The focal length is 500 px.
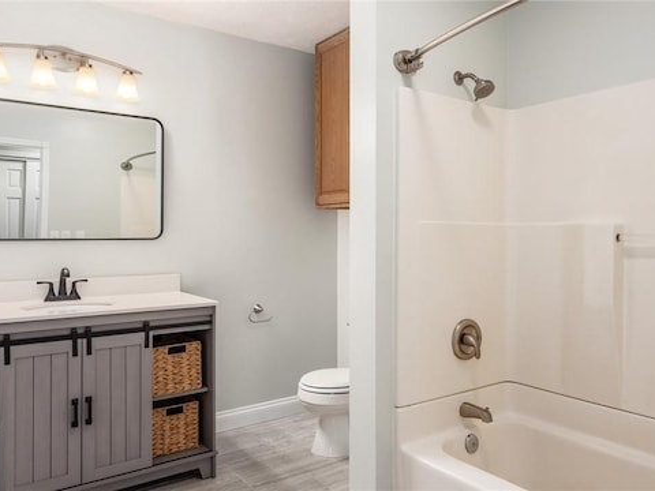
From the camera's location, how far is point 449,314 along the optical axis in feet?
6.04

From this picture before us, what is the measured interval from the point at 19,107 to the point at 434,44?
2208mm

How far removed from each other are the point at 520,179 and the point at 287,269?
1.91 m

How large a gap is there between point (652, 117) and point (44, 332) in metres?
2.51

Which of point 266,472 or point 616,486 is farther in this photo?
point 266,472

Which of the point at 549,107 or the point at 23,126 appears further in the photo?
the point at 23,126

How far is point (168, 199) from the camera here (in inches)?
121

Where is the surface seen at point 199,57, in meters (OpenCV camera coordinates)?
(-0.81, -1.19, 3.18)

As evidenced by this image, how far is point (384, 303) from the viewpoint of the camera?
1687mm

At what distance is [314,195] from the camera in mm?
3669

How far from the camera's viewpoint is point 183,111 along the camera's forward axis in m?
3.12

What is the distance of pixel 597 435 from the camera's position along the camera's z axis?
71.6 inches

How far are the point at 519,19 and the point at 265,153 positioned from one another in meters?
1.88

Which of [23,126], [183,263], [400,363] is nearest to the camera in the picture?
[400,363]

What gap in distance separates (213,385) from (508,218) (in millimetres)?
1704

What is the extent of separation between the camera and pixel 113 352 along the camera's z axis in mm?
2367

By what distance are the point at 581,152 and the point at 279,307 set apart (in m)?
2.24

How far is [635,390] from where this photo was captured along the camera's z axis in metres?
1.73

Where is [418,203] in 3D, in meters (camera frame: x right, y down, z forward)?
(0.31, -0.14, 1.74)

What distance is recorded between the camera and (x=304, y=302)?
3.66 meters

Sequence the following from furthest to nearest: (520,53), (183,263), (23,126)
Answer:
1. (183,263)
2. (23,126)
3. (520,53)

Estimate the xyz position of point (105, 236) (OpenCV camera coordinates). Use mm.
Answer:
(-1267, -51, 2867)
